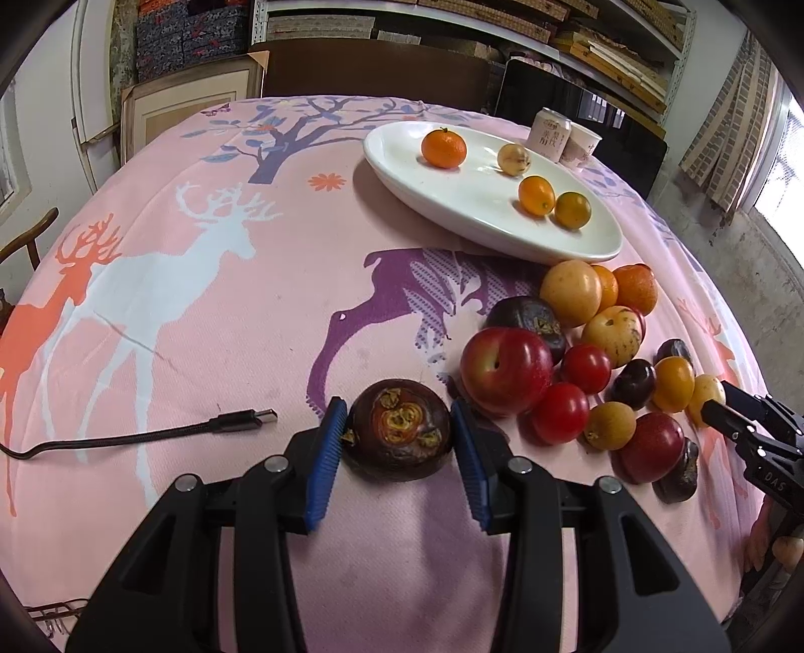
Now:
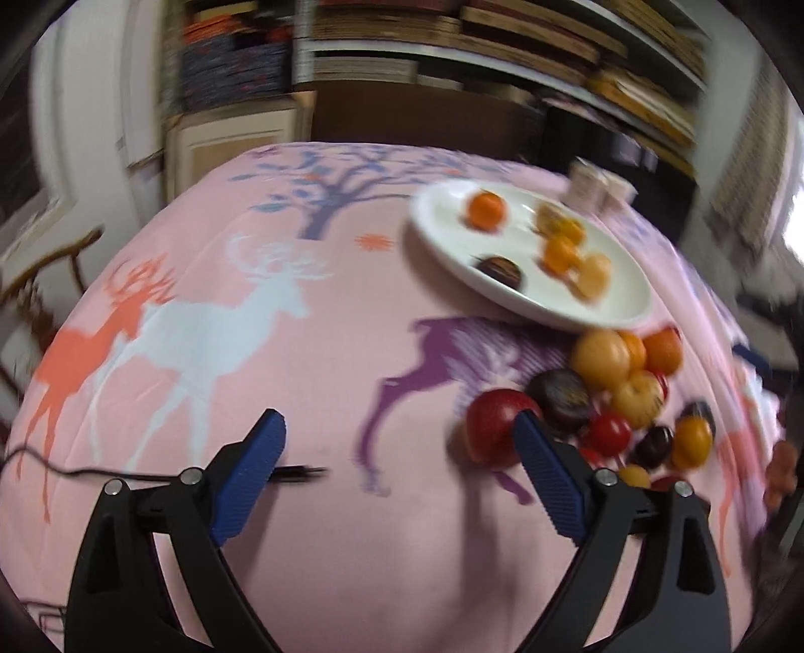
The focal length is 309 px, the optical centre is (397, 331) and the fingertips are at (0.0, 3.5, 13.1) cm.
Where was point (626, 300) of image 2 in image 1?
[597, 235]
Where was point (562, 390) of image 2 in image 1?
[532, 320]
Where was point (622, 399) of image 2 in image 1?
[596, 330]
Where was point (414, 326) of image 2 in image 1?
[369, 259]
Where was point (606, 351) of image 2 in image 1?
[578, 282]
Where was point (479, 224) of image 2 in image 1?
[438, 163]
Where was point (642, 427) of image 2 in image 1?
[619, 361]
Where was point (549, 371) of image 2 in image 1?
[517, 301]
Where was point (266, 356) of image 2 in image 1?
[212, 300]
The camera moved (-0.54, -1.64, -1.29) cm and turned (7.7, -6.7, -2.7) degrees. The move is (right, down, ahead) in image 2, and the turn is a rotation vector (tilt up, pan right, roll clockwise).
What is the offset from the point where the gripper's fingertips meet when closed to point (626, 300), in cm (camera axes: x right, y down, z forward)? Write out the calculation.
Match in image 1: (597, 235)
Lens distortion: too large to triangulate
Depth by eye ≈ 23.8 cm
Right of the camera ≈ 22.3 cm
Down from the camera ≈ -3.0 cm
From the fingertips = (right, down, depth) - fingertips = (22.3, -3.0, 23.8) - (0.0, 3.5, 13.1) = (22.3, -6.5, 10.7) cm
Between the fingers? no
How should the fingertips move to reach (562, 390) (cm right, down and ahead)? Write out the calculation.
Match in image 1: (532, 320)
Lens distortion: too large to triangulate
Depth by eye ≈ 15.6 cm
Right of the camera ≈ 9.4 cm
Down from the camera ≈ 3.4 cm
From the fingertips = (right, down, depth) - fingertips = (9.4, 3.4, 15.6) - (0.0, 3.5, 13.1) = (9.4, -0.1, 2.5) cm
Between the fingers? no
